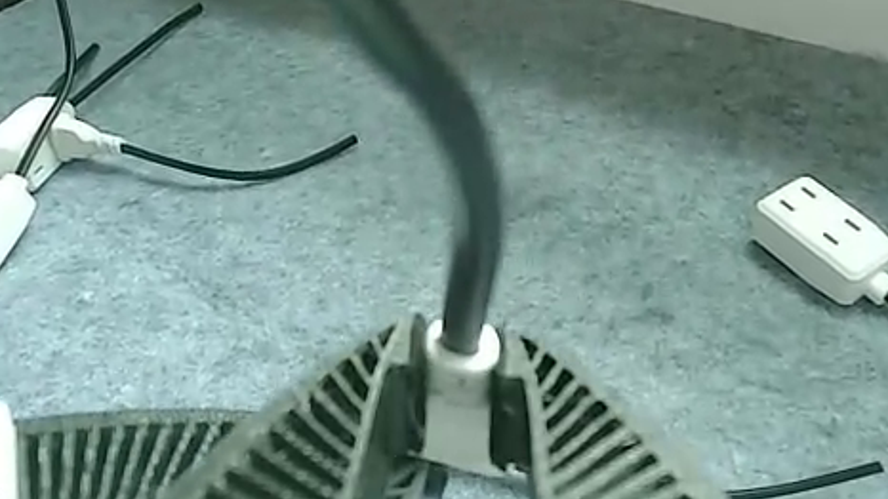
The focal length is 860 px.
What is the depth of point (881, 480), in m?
0.267
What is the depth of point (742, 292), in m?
0.331
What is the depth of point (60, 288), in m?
0.373
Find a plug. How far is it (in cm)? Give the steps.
Location: (833, 248)
Opposite edges: (802, 276), (853, 208)
Span in the image = √((853 − 802)² + (276 − 208)²) = 85 px
Real span ≈ 3.3 cm
Depth = focal length × real span / span in the image = 860 × 3.3 / 85 = 33.4 cm
